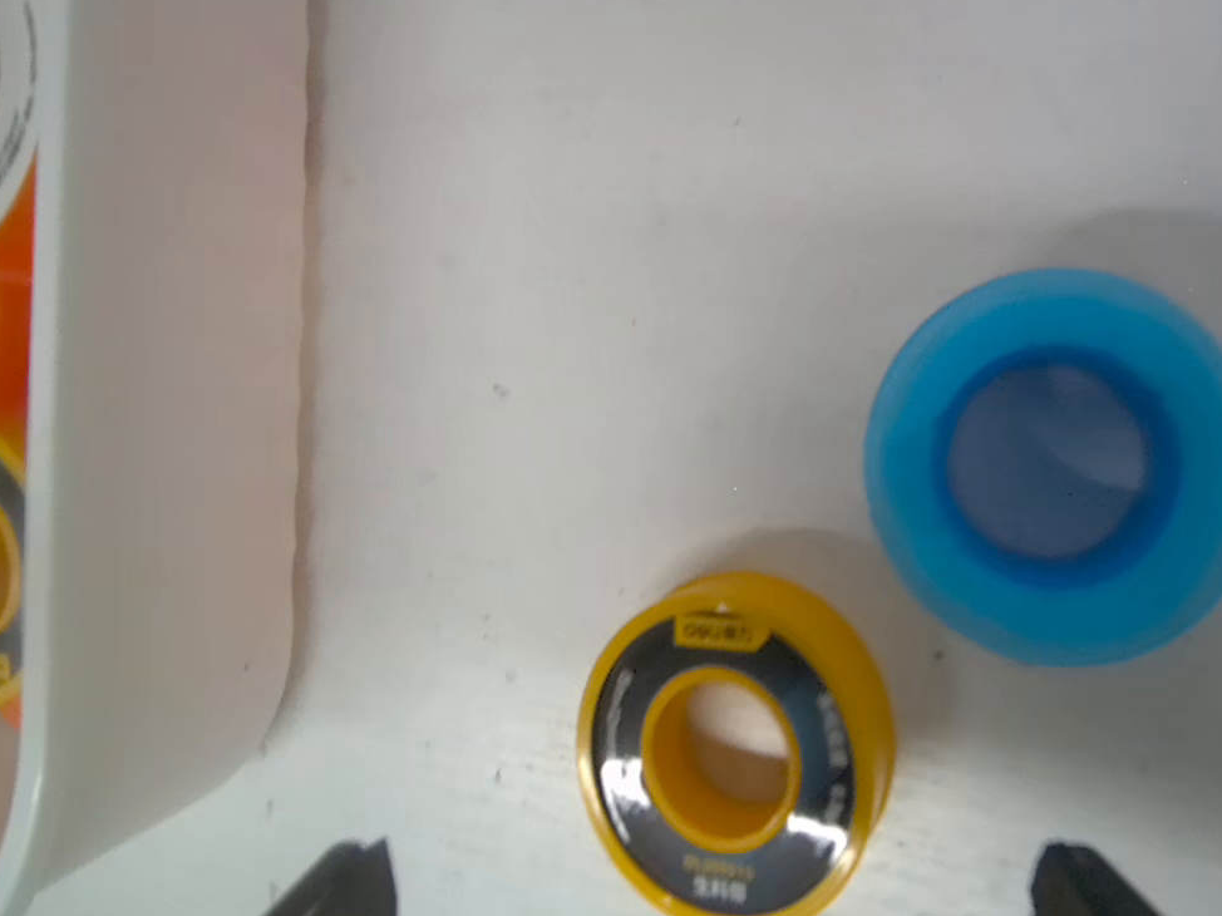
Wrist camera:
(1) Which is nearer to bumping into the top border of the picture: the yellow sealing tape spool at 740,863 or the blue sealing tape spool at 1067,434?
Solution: the blue sealing tape spool
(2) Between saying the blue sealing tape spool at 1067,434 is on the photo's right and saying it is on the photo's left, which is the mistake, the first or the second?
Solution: the second
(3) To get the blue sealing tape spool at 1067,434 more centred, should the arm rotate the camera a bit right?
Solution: yes
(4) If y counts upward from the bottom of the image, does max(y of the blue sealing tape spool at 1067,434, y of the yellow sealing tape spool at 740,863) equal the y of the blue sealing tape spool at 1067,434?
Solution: yes
